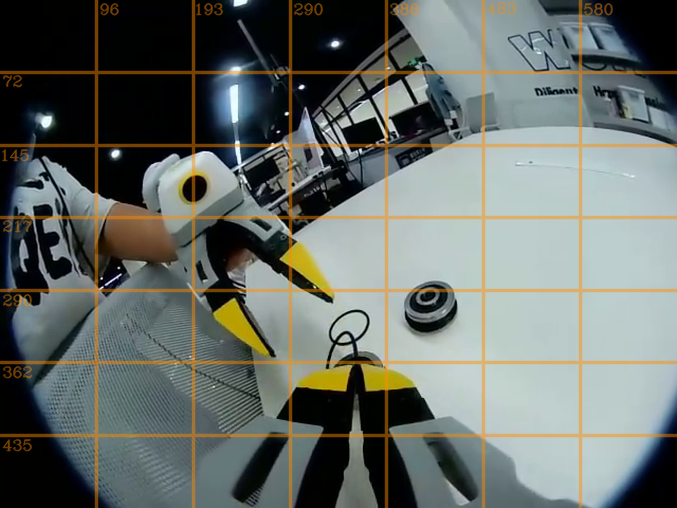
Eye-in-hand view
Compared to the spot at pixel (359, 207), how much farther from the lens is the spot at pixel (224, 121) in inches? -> 97.3
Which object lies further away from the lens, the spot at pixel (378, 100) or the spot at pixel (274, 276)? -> spot at pixel (378, 100)
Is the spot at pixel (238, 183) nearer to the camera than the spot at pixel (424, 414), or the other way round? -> spot at pixel (424, 414)
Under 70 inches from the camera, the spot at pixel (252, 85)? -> no
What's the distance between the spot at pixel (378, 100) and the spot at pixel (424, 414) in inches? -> 182.2
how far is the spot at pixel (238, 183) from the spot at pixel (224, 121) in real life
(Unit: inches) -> 169.2
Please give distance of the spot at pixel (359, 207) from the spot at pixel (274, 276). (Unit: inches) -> 10.6
